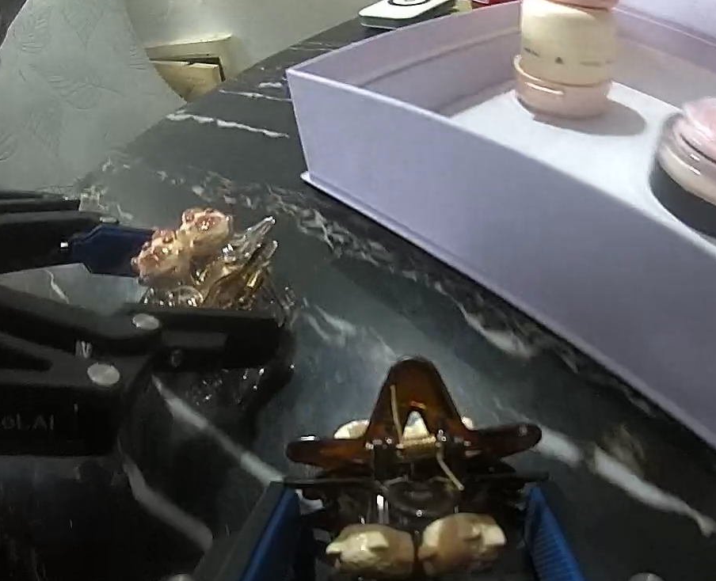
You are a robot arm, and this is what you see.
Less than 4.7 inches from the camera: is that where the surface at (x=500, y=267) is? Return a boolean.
false
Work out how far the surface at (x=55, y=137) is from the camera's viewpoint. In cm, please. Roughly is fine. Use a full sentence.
The depth of the surface at (x=55, y=137) is 70 centimetres.
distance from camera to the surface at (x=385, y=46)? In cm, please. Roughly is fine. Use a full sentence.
The distance from the camera to the surface at (x=385, y=46) is 22 centimetres.
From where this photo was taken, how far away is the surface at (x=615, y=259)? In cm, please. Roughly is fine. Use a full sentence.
The z-distance from the camera to the surface at (x=615, y=259) is 12 centimetres.
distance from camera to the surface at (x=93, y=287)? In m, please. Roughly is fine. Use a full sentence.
From the lens, the surface at (x=93, y=287) is about 0.21 metres away.
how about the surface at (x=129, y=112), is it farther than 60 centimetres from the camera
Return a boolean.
true
